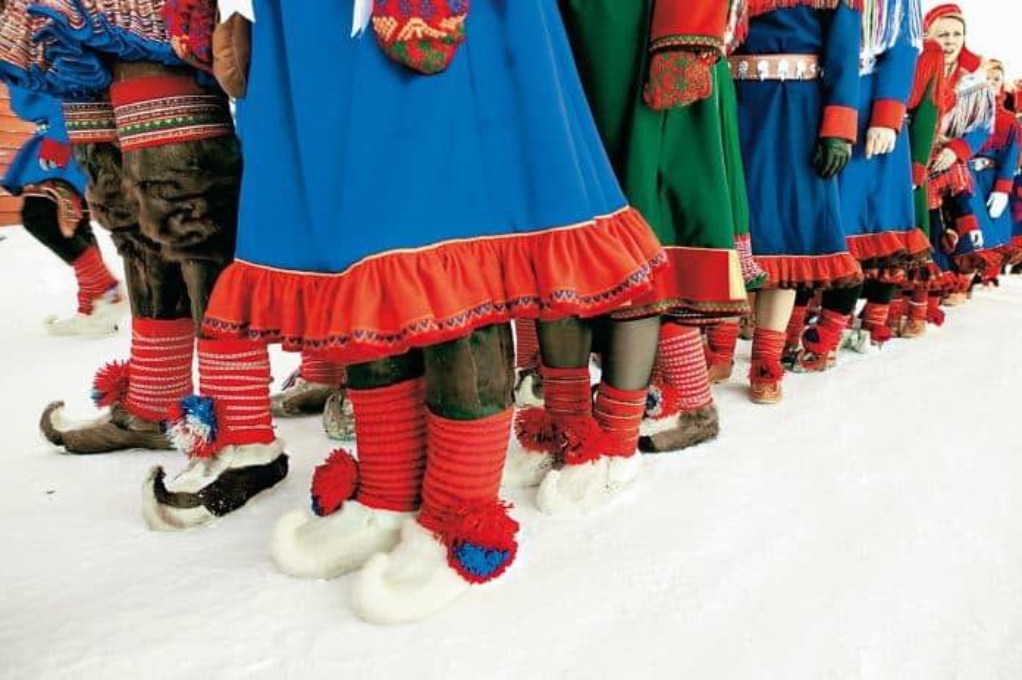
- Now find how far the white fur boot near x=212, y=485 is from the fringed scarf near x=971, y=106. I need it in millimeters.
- About 3393mm.
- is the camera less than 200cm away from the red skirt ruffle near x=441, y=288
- Yes.
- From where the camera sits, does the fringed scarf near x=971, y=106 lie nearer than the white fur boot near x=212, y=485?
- No.
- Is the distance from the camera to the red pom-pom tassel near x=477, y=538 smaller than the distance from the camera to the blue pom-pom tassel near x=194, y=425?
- Yes.
